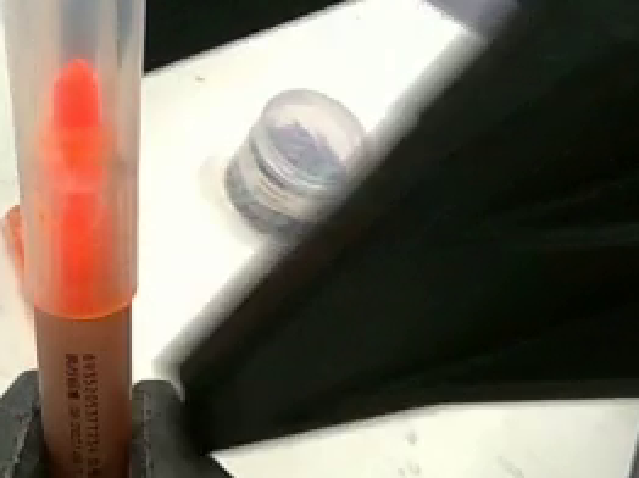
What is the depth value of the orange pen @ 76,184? 9.0 centimeters
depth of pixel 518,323 10.7 centimeters
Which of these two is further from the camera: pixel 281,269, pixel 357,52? Pixel 357,52
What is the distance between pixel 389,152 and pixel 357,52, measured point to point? 55.1 centimeters
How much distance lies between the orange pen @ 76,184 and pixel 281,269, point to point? 2.2 centimeters
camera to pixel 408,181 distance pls 8.8 centimeters
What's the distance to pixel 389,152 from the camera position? 9.1 centimeters
